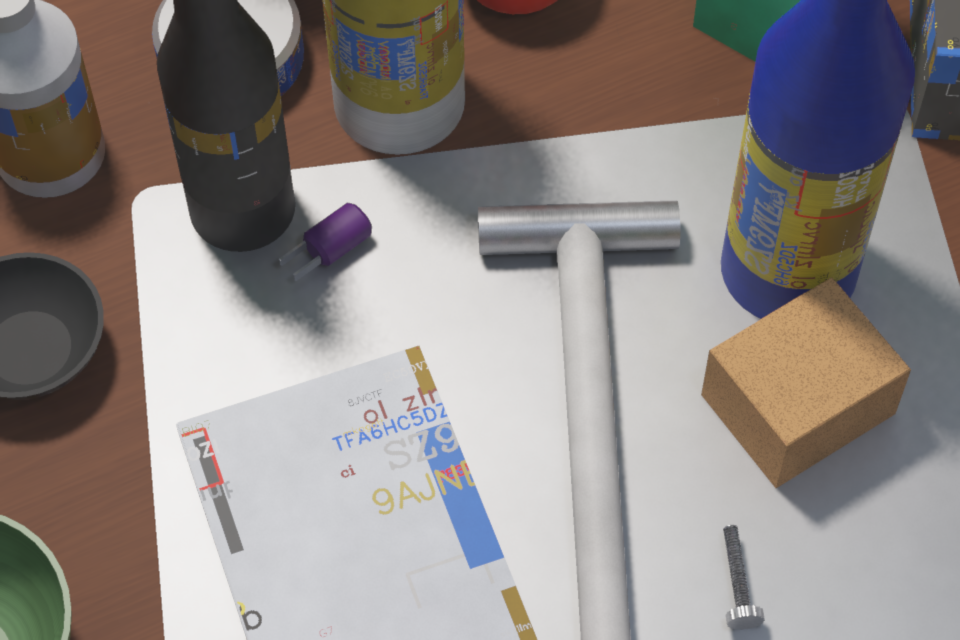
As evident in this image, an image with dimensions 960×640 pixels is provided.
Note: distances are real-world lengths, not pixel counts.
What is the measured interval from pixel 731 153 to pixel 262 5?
28.2 centimetres

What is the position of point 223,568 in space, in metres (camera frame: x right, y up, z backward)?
(-0.131, -0.126, -1.118)

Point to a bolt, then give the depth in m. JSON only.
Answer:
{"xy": [739, 585], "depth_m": 1.107}

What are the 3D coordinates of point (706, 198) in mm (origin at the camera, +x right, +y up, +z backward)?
(128, 68, -1237)

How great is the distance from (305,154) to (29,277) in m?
0.17

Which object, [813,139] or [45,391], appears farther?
[45,391]

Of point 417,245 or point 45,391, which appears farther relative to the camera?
point 417,245

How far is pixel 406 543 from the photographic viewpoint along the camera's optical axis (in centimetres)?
112.1

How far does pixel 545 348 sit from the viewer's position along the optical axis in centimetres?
119.0

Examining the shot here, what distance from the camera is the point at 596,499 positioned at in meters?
1.12

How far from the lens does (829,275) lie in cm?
115.4

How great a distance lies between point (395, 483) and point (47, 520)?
182 mm

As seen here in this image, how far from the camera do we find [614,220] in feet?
3.94

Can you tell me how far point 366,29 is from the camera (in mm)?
1155

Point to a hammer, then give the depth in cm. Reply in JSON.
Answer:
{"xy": [588, 372], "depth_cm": 115.4}

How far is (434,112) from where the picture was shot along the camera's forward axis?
1229 mm

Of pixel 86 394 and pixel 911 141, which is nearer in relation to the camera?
pixel 86 394

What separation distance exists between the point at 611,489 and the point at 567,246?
14.7cm

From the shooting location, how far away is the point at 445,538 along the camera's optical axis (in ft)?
3.68
